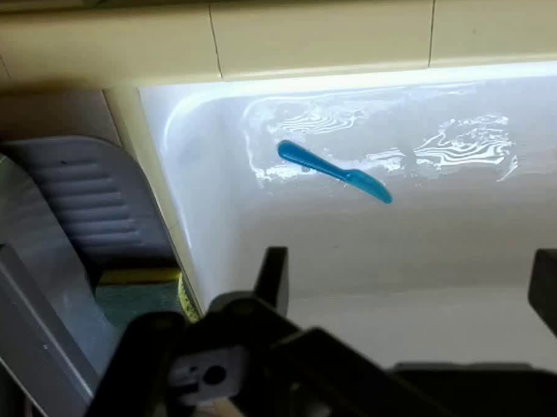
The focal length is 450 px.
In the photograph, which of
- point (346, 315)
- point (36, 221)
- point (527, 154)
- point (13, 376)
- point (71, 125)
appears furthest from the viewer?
point (346, 315)

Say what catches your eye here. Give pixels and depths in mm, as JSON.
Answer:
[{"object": "blue plastic knife", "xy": [336, 171], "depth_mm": 592}]

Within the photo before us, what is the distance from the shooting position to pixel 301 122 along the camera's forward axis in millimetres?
558

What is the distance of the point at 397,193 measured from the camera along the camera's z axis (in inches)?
24.01

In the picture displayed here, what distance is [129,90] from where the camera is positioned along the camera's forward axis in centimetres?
37.7

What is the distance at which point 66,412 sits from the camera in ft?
1.165

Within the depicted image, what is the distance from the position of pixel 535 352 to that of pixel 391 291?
0.237 m

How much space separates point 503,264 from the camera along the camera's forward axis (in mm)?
667

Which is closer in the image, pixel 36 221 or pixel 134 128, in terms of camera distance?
pixel 36 221

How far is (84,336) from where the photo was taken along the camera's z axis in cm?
37.9

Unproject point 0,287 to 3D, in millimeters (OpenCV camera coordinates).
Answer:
(-175, 51, 305)

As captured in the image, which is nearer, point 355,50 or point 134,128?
point 355,50

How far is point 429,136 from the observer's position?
0.559 metres

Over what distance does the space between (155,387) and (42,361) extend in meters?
0.292

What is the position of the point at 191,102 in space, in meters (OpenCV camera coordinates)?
(-0.080, -0.099, 0.434)

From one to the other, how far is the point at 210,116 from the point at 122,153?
18.8 centimetres

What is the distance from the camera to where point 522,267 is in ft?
2.190

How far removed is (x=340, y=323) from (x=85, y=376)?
0.436 metres
